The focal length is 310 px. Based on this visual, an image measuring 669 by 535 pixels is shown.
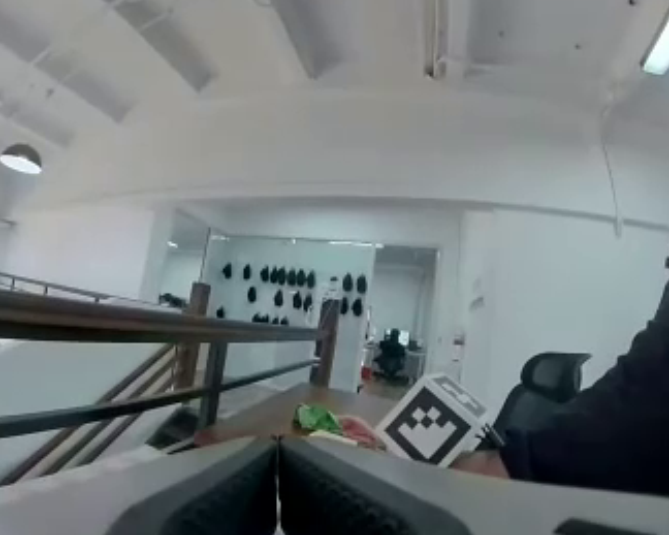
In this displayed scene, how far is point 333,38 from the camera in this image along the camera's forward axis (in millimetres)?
2675

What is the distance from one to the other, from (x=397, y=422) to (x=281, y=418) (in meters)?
0.811

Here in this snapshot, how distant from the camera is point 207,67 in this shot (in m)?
3.152

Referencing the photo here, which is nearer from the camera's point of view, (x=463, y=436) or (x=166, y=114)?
(x=463, y=436)

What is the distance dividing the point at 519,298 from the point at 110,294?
4468 mm

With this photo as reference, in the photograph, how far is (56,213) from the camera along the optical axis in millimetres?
3996

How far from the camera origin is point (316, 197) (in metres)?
2.852

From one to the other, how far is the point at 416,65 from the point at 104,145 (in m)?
4.332

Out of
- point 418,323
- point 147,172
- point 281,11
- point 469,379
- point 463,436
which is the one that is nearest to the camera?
point 463,436

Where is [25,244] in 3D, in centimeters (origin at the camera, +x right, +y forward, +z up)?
(-564.5, 410.9, 52.7)

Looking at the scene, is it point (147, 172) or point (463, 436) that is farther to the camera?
point (147, 172)

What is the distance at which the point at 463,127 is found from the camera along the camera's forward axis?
264.3 centimetres

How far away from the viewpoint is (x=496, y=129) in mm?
2572

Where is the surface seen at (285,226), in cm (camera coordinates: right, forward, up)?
(-73.4, 475.2, 64.3)

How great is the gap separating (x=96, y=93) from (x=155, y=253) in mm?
2437

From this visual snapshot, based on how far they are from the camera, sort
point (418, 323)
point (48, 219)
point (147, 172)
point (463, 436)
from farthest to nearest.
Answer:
point (418, 323)
point (48, 219)
point (147, 172)
point (463, 436)

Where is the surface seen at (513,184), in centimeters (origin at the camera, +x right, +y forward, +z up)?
(146.8, 244.5, 67.5)

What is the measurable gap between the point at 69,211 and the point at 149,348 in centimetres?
343.4

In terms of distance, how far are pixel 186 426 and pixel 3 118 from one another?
5.258 meters

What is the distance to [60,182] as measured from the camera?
3.932 m

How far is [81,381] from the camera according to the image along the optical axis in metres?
1.711

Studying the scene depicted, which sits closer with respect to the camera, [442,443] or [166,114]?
[442,443]

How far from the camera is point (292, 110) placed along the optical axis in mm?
3087
